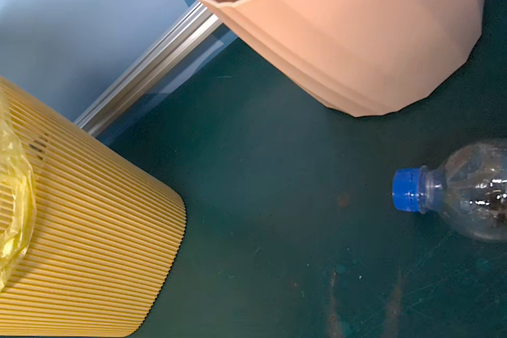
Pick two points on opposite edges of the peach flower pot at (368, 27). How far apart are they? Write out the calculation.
Physical size ≈ 19.4 cm
Opposite edges: (212, 11), (482, 11)
Size in the image = 482 − 212 = 270 px
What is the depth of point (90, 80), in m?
0.543
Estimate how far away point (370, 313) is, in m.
0.277
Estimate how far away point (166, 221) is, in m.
0.424
